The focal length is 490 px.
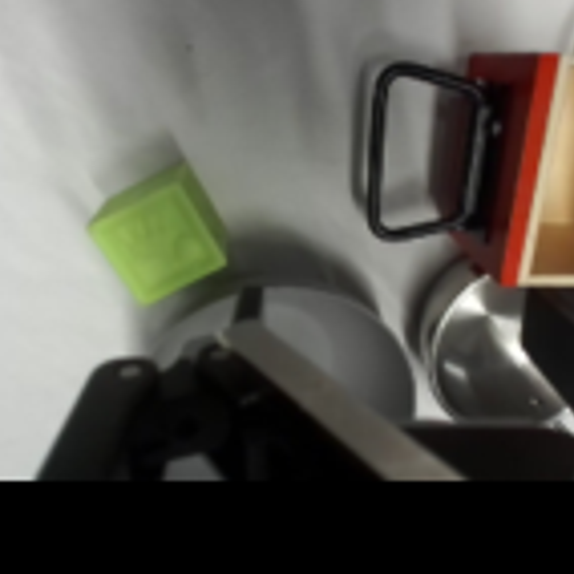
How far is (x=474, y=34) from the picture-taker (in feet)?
0.908

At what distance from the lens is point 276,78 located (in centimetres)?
27.5

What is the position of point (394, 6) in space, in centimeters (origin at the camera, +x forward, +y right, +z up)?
(26.5, 6.2, 16.3)

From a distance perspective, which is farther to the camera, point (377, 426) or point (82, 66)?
point (82, 66)

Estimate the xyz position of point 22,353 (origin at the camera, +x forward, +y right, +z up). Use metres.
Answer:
(0.330, -0.173, -0.043)

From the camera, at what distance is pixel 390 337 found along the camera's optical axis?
1.029 ft

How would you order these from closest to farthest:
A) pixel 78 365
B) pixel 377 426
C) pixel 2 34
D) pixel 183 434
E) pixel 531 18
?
pixel 377 426
pixel 183 434
pixel 2 34
pixel 531 18
pixel 78 365

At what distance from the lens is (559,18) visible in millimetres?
278

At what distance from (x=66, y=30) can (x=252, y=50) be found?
0.330ft

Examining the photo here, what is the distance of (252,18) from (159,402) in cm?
23.4

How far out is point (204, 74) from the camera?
270 millimetres

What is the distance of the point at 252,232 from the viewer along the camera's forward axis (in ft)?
1.025

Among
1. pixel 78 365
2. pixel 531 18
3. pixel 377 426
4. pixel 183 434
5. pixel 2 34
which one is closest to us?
pixel 377 426

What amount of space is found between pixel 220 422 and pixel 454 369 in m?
0.299

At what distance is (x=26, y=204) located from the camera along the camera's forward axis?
0.290 metres

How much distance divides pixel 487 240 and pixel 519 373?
0.529ft

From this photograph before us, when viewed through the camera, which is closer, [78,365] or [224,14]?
[224,14]

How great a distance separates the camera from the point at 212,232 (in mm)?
266

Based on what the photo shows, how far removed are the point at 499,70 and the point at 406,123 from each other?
0.226ft

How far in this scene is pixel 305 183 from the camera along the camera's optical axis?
303mm

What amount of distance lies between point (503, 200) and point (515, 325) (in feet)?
0.511

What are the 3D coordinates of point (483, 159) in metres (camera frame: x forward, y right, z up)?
(0.244, 0.101, 0.066)

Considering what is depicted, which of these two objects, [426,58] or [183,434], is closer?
[183,434]
